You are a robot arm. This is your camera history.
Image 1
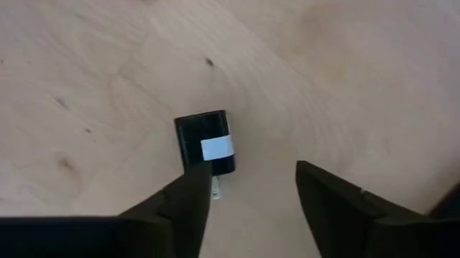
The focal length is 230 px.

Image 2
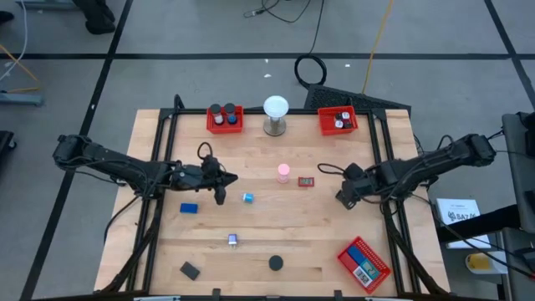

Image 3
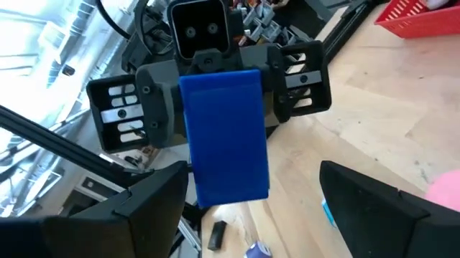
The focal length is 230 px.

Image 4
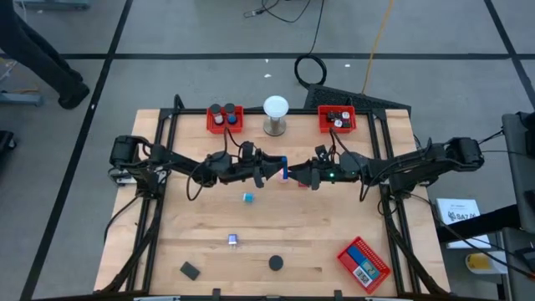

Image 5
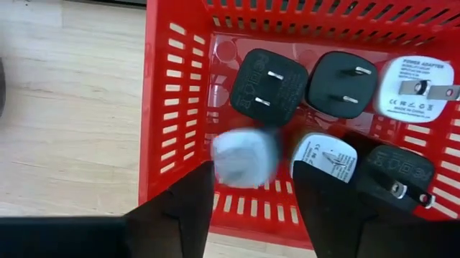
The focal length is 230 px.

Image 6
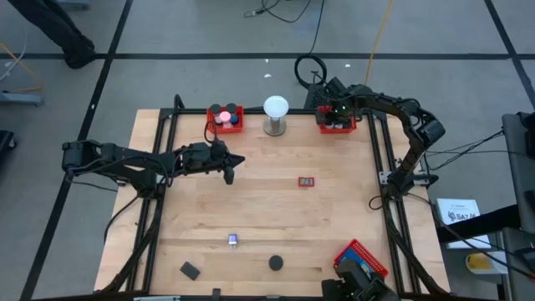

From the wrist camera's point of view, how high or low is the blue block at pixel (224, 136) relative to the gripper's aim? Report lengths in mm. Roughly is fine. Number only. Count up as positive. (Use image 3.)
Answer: 15
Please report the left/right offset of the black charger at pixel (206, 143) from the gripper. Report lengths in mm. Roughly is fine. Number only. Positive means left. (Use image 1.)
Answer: 25
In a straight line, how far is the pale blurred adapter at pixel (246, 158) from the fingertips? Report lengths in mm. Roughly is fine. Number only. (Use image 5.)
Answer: 7
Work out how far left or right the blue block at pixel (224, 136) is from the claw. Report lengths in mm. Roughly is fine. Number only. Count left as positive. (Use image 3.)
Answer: 14
